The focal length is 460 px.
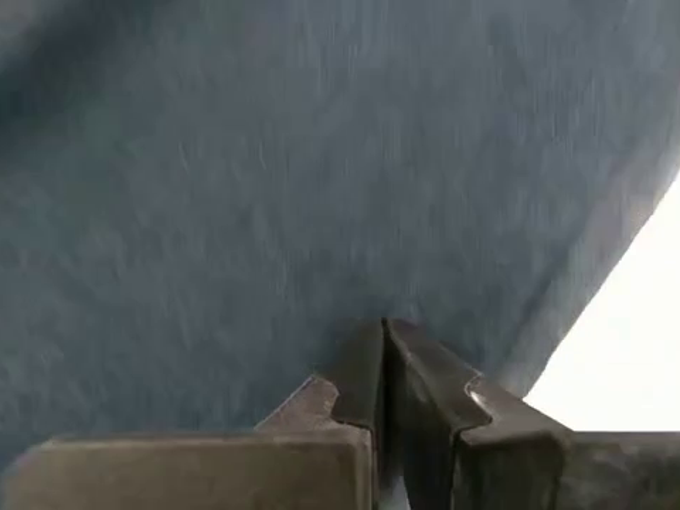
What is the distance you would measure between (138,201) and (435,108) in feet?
0.259

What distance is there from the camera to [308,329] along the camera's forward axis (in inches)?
4.47

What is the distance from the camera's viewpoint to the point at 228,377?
0.373ft

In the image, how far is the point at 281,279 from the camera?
0.114 meters

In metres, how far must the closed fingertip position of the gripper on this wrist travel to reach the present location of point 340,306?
0.013

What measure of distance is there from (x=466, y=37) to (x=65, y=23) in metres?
0.101

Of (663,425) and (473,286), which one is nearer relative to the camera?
(473,286)

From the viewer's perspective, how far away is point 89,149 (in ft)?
0.382

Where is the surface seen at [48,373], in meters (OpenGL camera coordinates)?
(-0.074, -0.030, -0.114)

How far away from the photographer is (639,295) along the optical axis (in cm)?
15.4

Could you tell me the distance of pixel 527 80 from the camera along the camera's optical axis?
0.118 m

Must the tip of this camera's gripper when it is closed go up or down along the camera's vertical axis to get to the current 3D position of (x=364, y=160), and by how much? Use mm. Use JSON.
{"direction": "up", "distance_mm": 44}

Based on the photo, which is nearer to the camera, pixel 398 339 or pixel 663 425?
pixel 398 339

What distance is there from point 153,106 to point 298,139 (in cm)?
3.9

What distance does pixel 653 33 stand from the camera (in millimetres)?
124

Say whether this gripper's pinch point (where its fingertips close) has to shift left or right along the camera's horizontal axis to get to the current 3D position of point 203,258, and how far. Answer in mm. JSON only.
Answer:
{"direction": "left", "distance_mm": 44}

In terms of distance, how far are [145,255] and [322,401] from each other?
0.232 ft

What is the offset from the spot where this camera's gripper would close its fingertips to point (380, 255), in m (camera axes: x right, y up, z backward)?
(0.000, 0.020, -0.003)

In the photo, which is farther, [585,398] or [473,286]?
[585,398]

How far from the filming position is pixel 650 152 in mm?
126

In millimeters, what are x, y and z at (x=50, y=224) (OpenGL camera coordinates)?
(-73, 8, -115)

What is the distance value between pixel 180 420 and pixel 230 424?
13mm

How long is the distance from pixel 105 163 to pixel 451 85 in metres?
0.090

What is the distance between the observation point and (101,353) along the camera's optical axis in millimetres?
115

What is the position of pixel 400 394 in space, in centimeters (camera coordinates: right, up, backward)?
(1.1, -2.6, -8.6)
